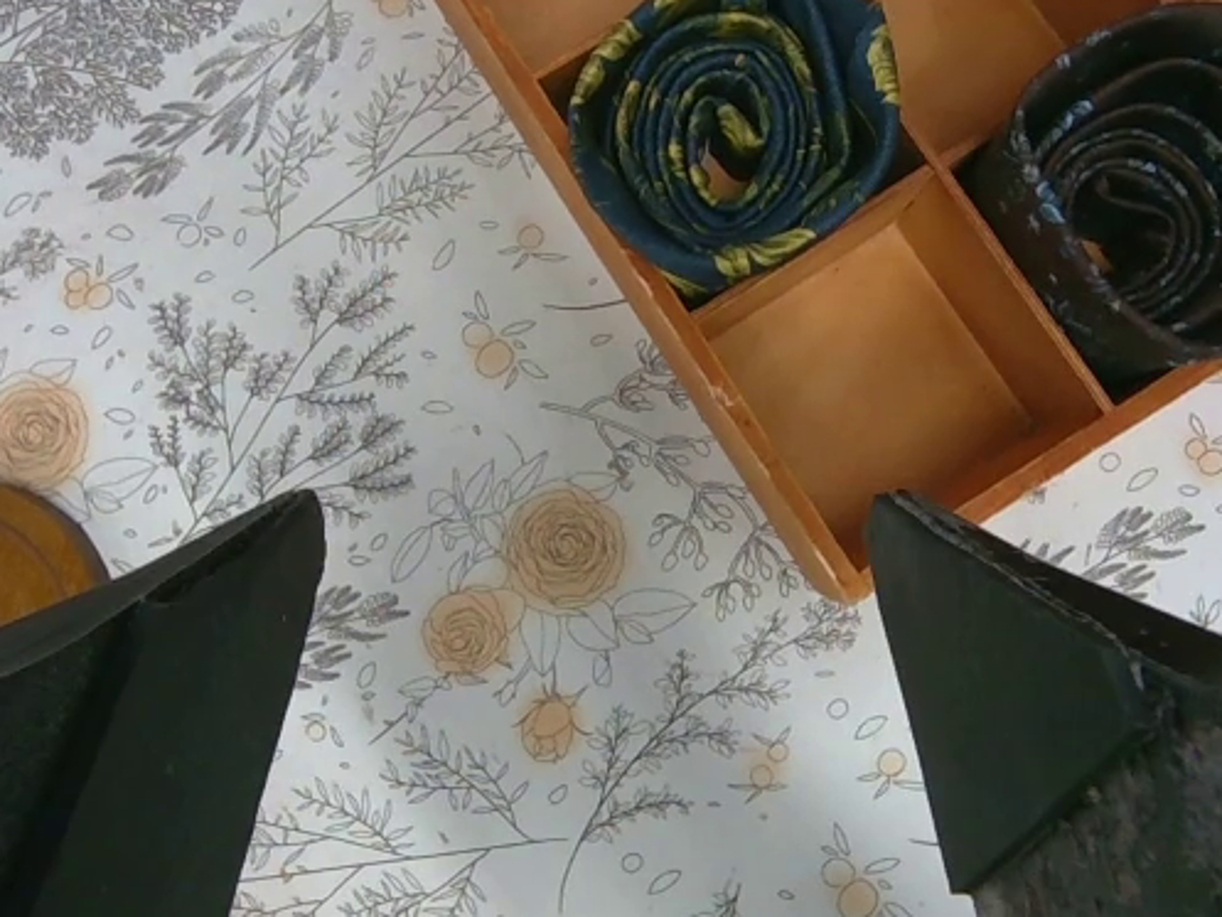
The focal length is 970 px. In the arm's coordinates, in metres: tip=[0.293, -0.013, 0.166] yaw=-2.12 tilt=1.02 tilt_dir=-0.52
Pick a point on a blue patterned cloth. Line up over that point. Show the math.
Blue patterned cloth: at (733, 116)
Going straight down, the gripper lands at: (623, 529)
Error right in the picture ≈ 0.035 m
Error up in the picture ≈ 0.120 m
Picture right, in the arm's axes = (cos(yaw), sin(yaw)) = (cos(-2.12), sin(-2.12)) = (-0.522, -0.853)
Picture up, in the arm's axes = (-sin(yaw), cos(yaw)) = (0.853, -0.522)
Move = error right × picture right + error up × picture up = 0.035 × (-0.522, -0.853) + 0.120 × (0.853, -0.522) = (0.084, -0.092) m
Goal = tip + move = (0.293, -0.013) + (0.084, -0.092) = (0.377, -0.105) m
Distance to move = √(0.084² + (-0.092)²) = 0.125 m
Lined up before moving (within 0.02 m)? 0.125 ≥ 0.02, so no
